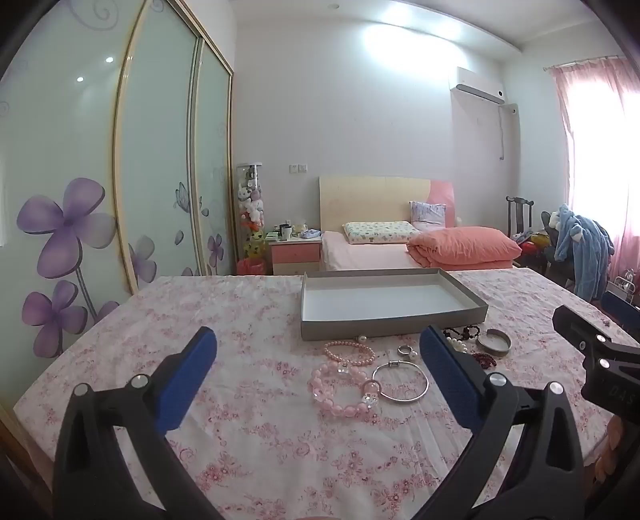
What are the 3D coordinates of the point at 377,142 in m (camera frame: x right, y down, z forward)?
(0.604, -1.231, 2.287)

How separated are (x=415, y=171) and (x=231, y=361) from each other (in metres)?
2.62

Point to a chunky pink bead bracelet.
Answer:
(340, 404)

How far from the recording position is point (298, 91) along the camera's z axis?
2.09m

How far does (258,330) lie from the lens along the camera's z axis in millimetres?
383

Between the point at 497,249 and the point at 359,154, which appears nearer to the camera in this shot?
the point at 497,249

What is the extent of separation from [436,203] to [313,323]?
2.51 m

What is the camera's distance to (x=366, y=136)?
226.5 centimetres

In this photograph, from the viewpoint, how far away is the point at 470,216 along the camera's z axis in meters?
2.55

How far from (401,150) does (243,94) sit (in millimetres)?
1778

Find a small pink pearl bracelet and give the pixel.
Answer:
[349,352]

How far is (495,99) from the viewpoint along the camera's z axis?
199.6 cm

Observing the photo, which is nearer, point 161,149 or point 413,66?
point 161,149

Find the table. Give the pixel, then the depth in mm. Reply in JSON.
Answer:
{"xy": [240, 440], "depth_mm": 186}

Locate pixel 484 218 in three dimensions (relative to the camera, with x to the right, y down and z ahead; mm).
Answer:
(2090, -542, 2563)

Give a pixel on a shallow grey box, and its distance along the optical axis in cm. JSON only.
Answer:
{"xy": [384, 327], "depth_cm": 35.2}

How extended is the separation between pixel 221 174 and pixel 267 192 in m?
0.52

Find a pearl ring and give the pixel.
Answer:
(406,352)

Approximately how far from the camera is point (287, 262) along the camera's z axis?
222.9 centimetres

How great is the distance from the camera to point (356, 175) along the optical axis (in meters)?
2.38

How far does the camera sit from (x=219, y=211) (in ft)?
6.66

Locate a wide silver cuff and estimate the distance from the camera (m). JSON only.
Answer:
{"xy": [494, 342], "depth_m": 0.307}

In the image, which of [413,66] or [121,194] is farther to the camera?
[413,66]
